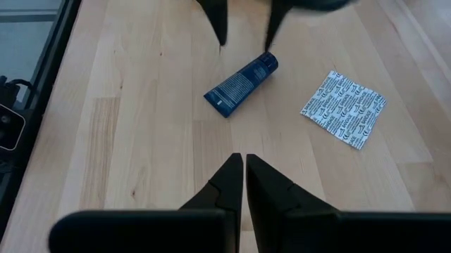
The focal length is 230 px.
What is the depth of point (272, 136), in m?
0.277
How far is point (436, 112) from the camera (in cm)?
29.7
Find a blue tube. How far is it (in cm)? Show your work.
Pixel: (230, 92)
Opposite edges: (215, 107), (269, 52)
Size in the image = sqrt((269 - 215)^2 + (107 - 52)^2) = 77 px
True size ≈ 10.5 cm
Depth = focal length * true size / size in the image = 230 * 10.5 / 77 = 31.4 cm
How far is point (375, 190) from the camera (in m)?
0.249
